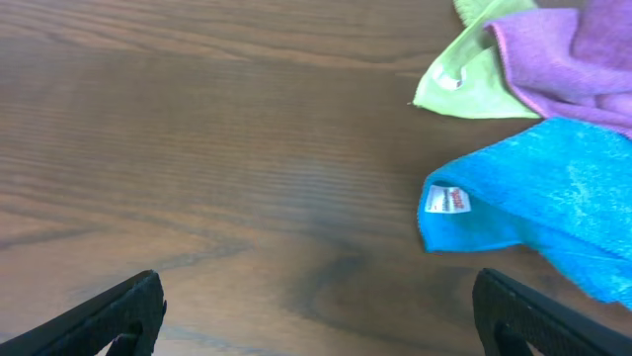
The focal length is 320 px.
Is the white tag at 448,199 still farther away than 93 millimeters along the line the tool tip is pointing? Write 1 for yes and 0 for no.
1
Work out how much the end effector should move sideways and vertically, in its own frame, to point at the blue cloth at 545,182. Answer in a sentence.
Move the gripper 167 millimeters to the right and 28 millimeters down.
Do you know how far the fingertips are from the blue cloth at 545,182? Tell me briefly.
217 millimeters.
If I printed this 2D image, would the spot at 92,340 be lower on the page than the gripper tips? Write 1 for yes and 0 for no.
1.
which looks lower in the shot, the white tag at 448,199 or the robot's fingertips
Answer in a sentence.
In the shot, the robot's fingertips appear lower than the white tag at 448,199.
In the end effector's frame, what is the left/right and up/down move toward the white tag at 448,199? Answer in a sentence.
The gripper should go 98 millimeters to the right and 41 millimeters down.
